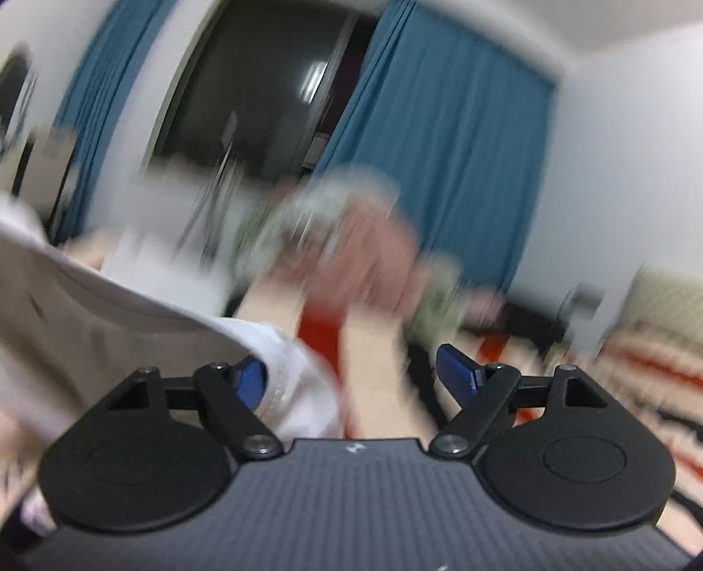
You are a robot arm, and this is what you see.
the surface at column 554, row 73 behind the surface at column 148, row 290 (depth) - 1.3 meters
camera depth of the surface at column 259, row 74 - 1.6 meters
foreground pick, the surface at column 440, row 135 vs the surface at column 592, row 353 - the surface at column 592, row 353
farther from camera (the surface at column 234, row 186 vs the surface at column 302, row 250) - the surface at column 234, row 186
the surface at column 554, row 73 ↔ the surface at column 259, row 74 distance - 2.1 meters
